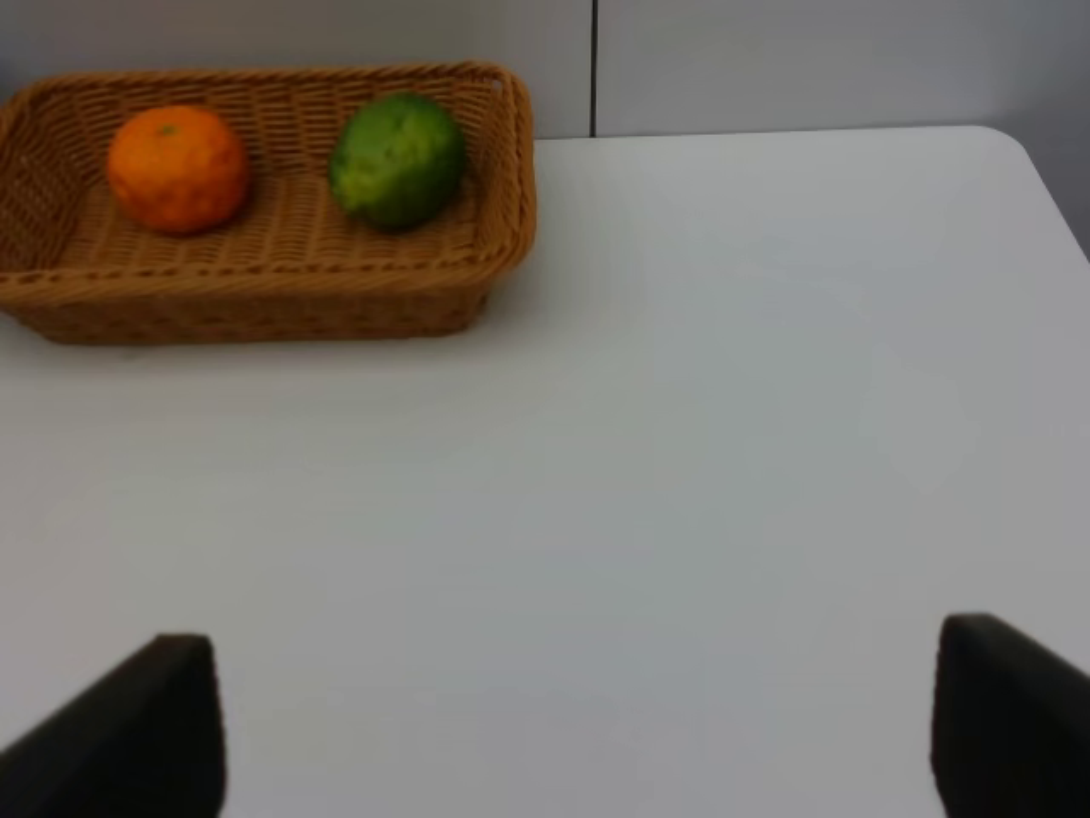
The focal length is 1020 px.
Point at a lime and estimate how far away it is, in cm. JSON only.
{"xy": [397, 157], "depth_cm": 55.9}
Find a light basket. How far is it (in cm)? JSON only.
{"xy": [258, 307], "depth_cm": 51.5}
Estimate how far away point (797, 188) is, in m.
0.650
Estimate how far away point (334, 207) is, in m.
0.616
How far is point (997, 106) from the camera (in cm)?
68.7
